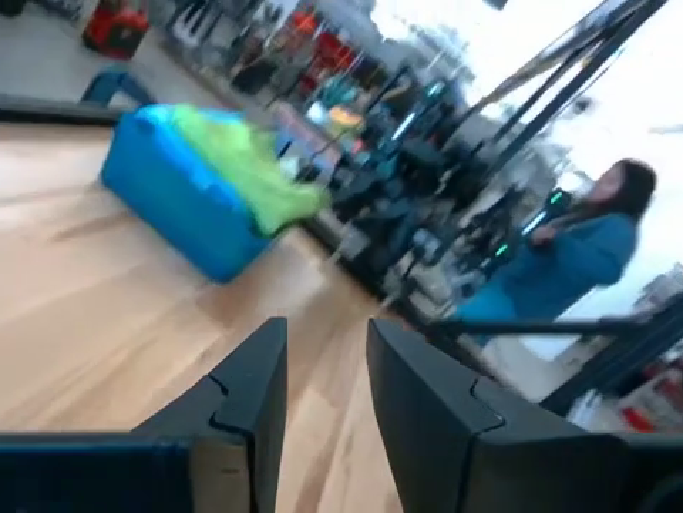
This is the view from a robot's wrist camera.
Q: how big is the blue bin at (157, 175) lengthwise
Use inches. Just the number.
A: 7.2
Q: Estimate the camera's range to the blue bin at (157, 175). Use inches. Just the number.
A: 17.3
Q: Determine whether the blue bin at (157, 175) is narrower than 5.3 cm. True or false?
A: false
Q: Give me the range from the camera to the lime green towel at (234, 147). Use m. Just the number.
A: 0.484
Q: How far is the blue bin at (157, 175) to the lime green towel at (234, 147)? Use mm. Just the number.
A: 89
